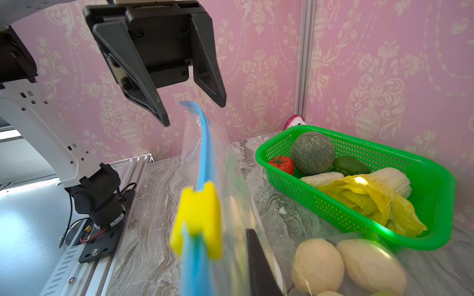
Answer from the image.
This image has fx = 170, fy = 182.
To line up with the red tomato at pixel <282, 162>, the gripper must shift right.
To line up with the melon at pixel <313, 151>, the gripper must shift right.
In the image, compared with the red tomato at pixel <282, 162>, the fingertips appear lower.
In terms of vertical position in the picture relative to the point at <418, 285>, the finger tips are further up.
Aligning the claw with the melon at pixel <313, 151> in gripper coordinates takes 199 millimetres right and 123 millimetres down.
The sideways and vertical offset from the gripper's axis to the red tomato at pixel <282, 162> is 124 millimetres right and 164 millimetres down.
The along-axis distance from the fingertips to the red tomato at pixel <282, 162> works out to 339 millimetres.
